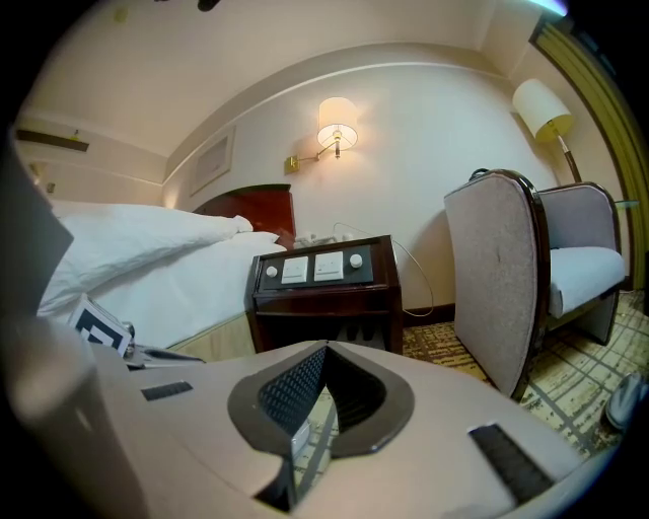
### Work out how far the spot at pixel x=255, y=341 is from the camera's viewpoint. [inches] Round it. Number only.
21

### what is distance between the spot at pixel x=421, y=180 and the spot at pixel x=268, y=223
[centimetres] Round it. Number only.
105

